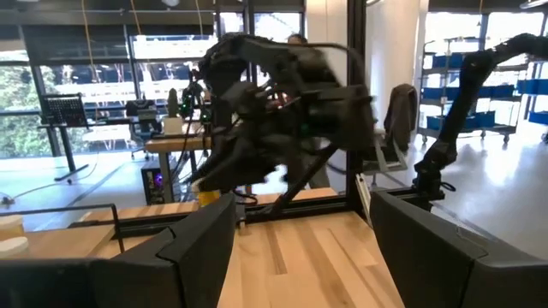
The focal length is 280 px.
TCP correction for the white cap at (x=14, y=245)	270 mm to the left, 120 mm down.
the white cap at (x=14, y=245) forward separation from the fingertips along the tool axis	128 mm.
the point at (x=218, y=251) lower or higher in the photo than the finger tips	Lower.
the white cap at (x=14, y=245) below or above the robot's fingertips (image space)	Below.
